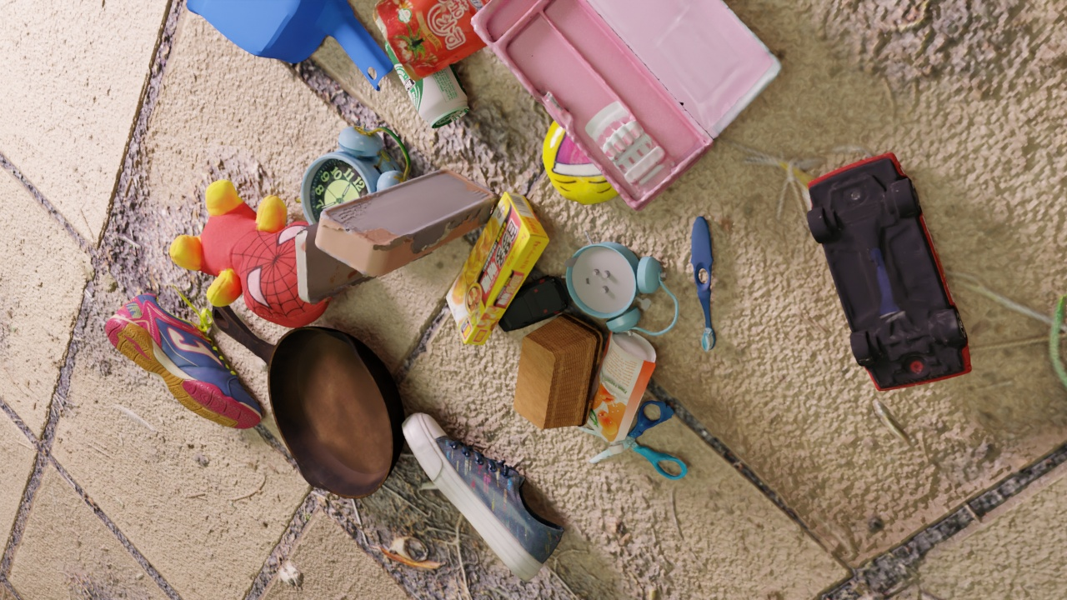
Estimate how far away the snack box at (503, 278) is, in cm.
79.6
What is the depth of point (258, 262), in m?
0.873
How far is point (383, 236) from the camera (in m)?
0.690
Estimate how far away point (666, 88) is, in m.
0.682
